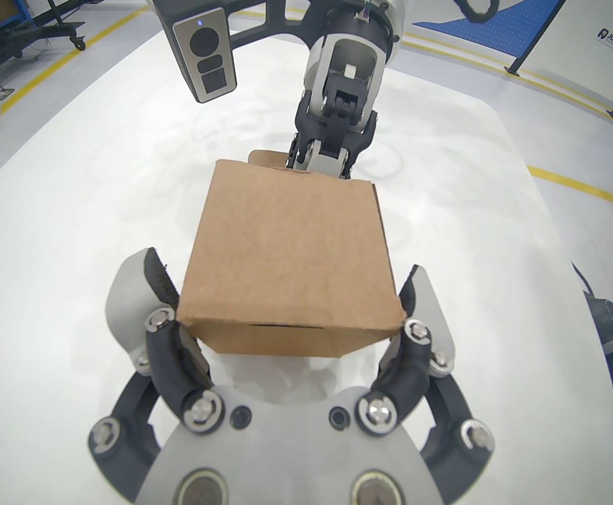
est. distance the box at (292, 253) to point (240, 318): 3.2 cm
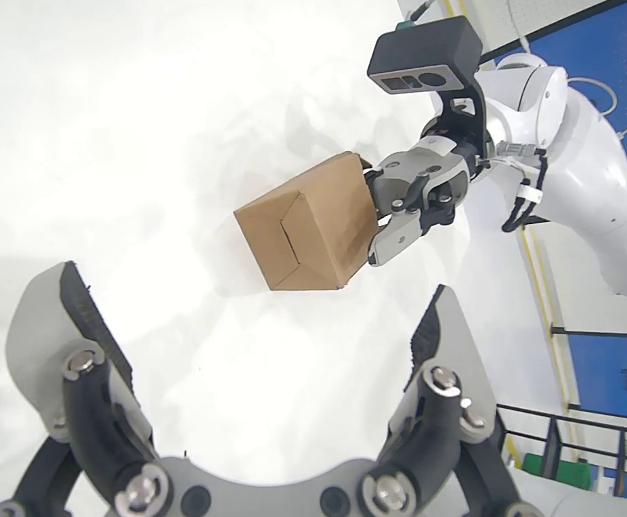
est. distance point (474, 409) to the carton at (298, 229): 17.7 cm
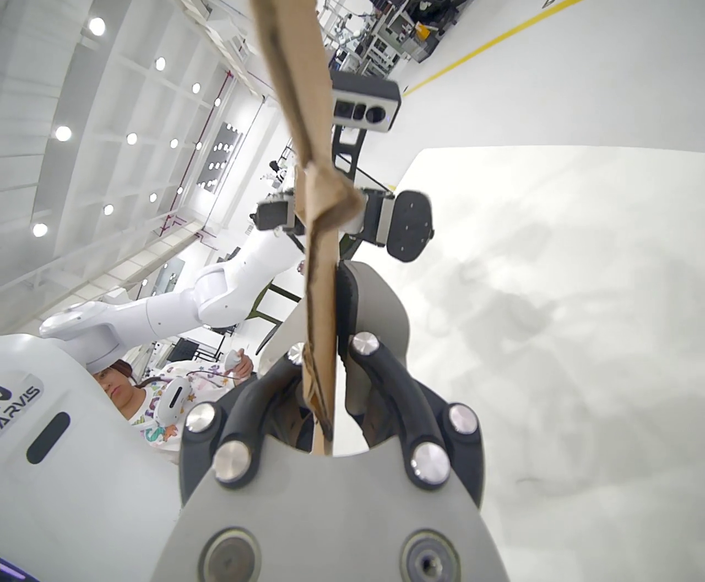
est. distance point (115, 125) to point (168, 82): 119.3 cm
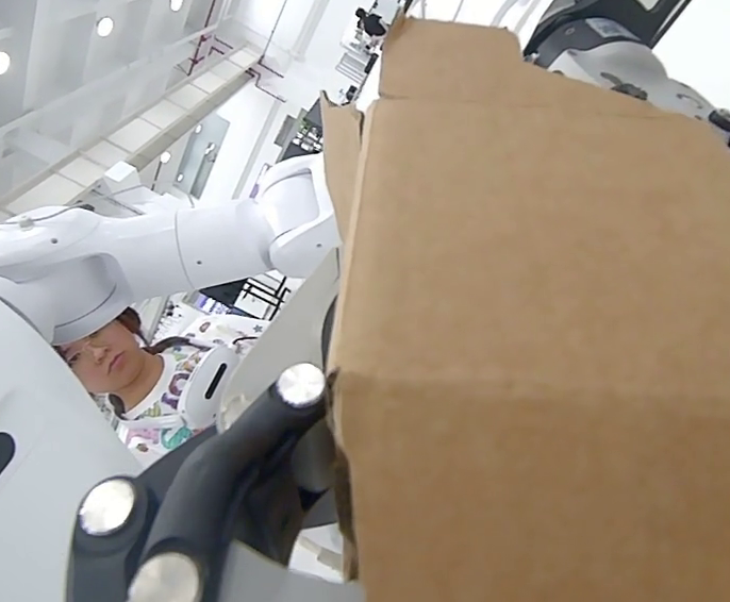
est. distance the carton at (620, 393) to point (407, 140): 6.4 cm
